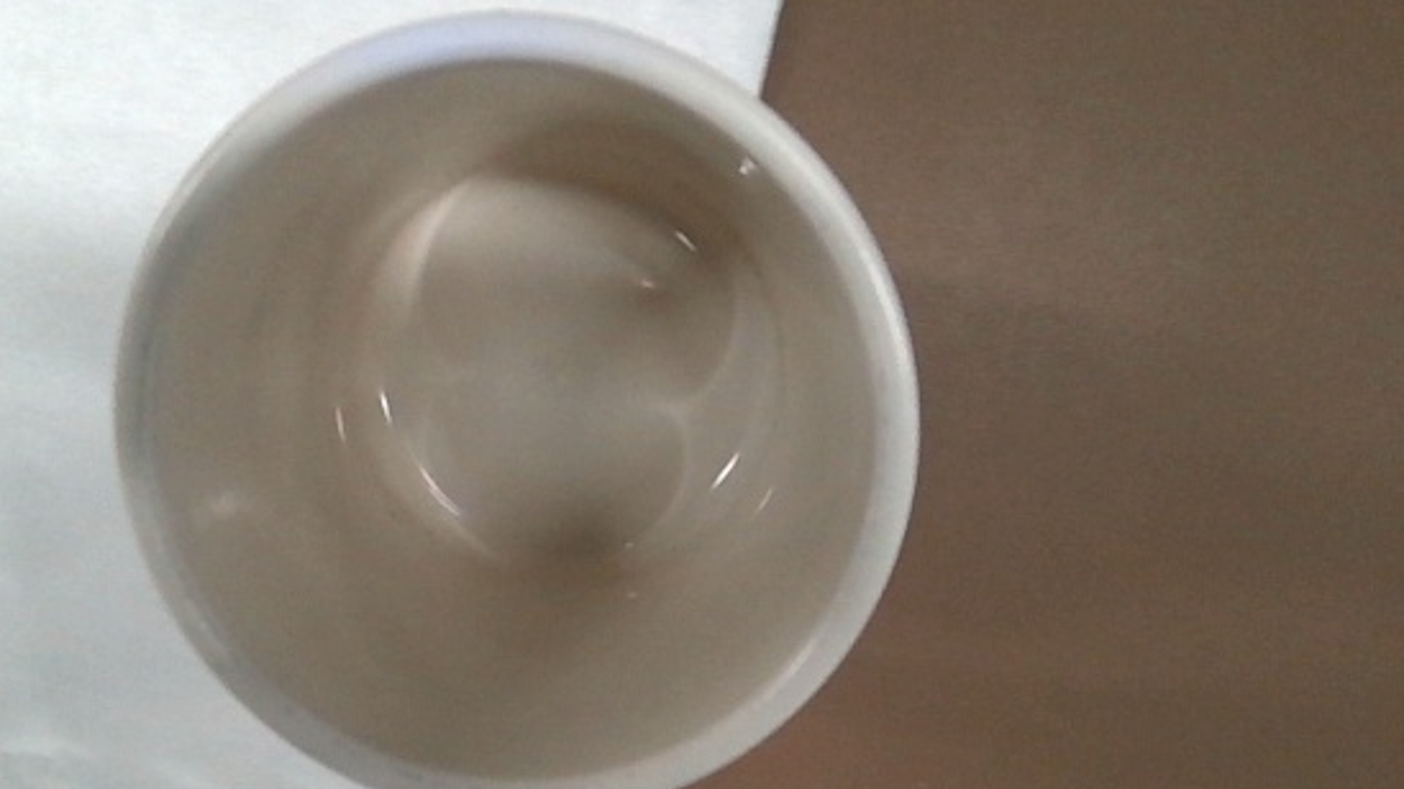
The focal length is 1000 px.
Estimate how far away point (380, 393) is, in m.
0.188
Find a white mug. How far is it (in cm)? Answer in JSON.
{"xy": [518, 408], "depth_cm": 19.4}
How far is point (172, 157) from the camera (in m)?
0.270
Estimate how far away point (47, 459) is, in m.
0.290
